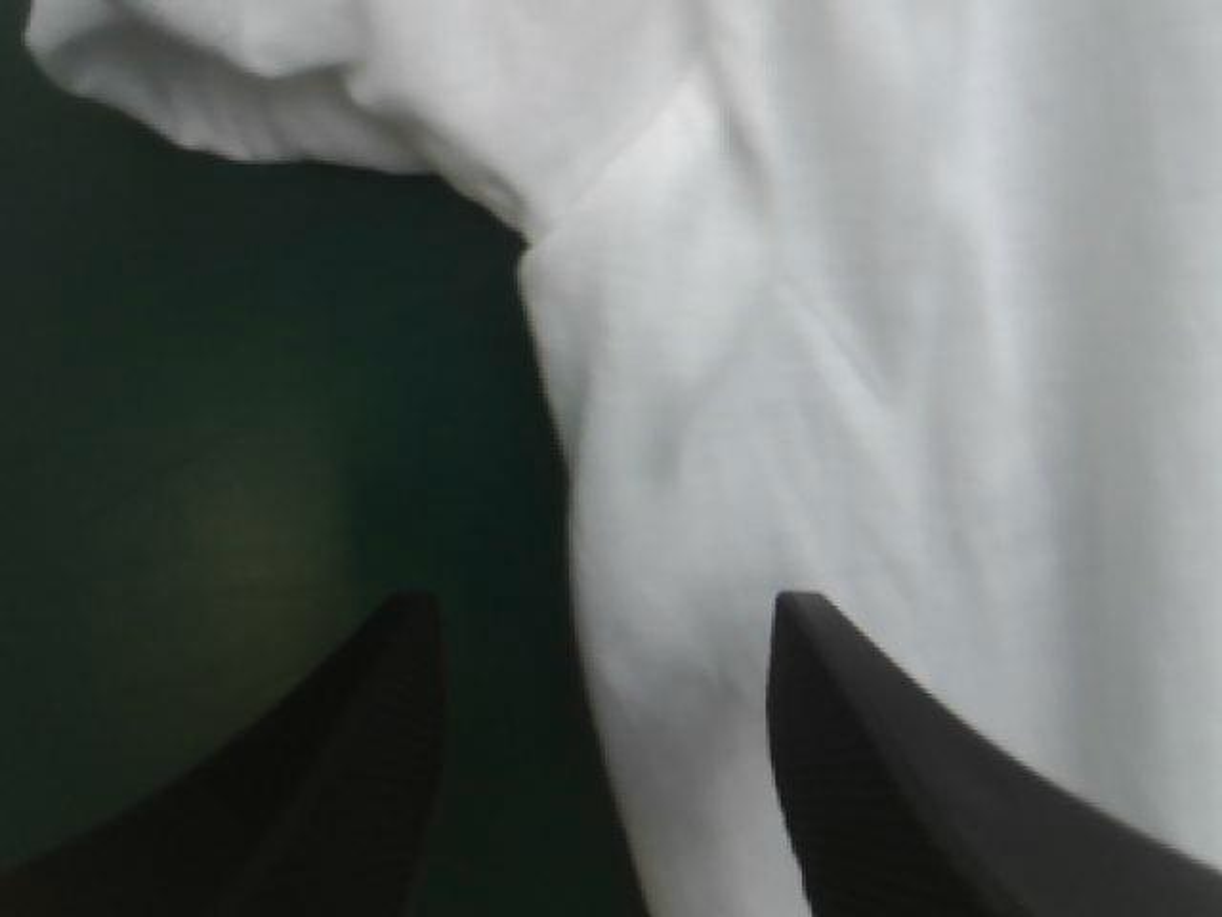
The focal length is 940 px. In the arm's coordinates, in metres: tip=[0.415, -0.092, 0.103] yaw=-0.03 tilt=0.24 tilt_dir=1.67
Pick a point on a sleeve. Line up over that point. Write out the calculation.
Sleeve: at (510, 96)
Where the gripper would land: (617, 611)
Offset right in the picture ≈ -0.013 m
Offset up in the picture ≈ 0.073 m
Picture right, in the arm's axes = (cos(yaw), sin(yaw)) = (cos(-0.03), sin(-0.03)) = (1.000, -0.030)
Picture up, in the arm's axes = (-sin(yaw), cos(yaw)) = (0.030, 1.000)
Move = offset right × picture right + offset up × picture up = -0.013 × (1.000, -0.030) + 0.073 × (0.030, 1.000) = (-0.011, 0.073) m
New position = tip + move = (0.415, -0.092) + (-0.011, 0.073) = (0.404, -0.019) m
Distance to move = √((-0.011)² + 0.073²) = 0.074 m
Lined up already (within 0.02 m)? 0.074 ≥ 0.02, so no
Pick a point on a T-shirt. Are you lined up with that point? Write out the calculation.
T-shirt: at (871, 262)
Where the gripper would land: (617, 611)
Offset right in the picture ≈ 0.037 m
Offset up in the picture ≈ 0.049 m
Picture right, in the arm's axes = (cos(yaw), sin(yaw)) = (cos(-0.03), sin(-0.03)) = (1.000, -0.030)
Picture up, in the arm's axes = (-sin(yaw), cos(yaw)) = (0.030, 1.000)
Move = offset right × picture right + offset up × picture up = 0.037 × (1.000, -0.030) + 0.049 × (0.030, 1.000) = (0.038, 0.048) m
New position = tip + move = (0.415, -0.092) + (0.038, 0.048) = (0.453, -0.044) m
Distance to move = √(0.038² + 0.048²) = 0.061 m
Lined up (within 0.02 m)? 0.061 ≥ 0.02, so no
